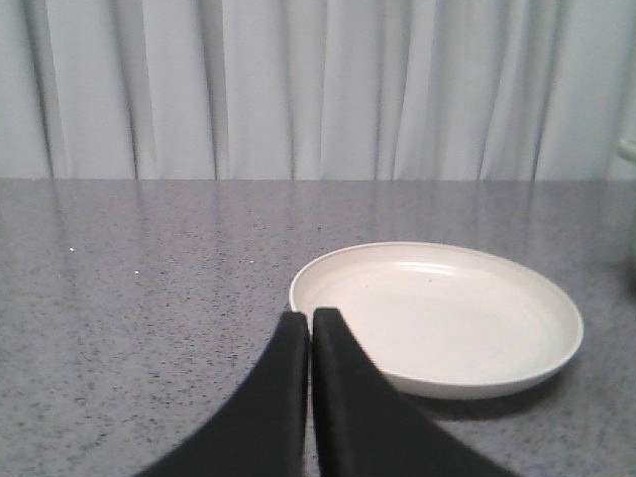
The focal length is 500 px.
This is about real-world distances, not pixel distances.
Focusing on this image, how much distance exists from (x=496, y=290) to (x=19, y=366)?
0.34 meters

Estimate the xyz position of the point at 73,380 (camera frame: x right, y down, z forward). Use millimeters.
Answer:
(-152, 88, 314)

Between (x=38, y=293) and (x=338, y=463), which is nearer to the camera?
(x=338, y=463)

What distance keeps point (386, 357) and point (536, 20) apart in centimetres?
59.4

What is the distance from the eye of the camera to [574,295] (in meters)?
0.42

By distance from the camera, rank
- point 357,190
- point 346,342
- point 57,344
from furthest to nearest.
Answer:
point 357,190 → point 57,344 → point 346,342

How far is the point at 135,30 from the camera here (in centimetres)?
71.0

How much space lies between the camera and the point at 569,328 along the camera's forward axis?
331 millimetres

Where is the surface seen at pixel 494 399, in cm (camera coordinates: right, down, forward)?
(10.2, 9.4, 30.0)

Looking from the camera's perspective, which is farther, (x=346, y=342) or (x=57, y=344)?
(x=57, y=344)

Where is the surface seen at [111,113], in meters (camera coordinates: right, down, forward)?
(-0.309, -0.187, 0.740)

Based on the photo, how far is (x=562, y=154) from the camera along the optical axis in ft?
2.52

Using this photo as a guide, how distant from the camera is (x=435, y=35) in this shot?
27.38 inches

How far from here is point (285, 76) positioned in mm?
729

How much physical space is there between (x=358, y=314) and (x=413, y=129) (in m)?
0.44

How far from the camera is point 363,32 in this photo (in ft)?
2.30

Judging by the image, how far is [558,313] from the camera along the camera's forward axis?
0.35 m

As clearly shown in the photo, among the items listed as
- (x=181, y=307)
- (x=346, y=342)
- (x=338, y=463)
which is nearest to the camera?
(x=338, y=463)

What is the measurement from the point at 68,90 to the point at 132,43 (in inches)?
4.57

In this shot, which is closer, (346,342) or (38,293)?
(346,342)

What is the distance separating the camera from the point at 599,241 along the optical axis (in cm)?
53.9

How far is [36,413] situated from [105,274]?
186 mm

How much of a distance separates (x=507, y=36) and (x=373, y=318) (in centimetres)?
52.3
